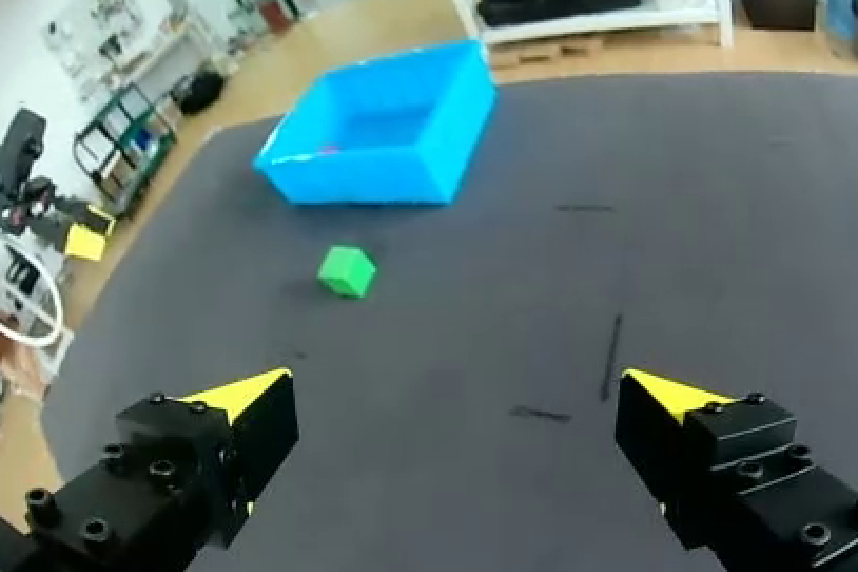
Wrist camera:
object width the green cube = 4.7 cm
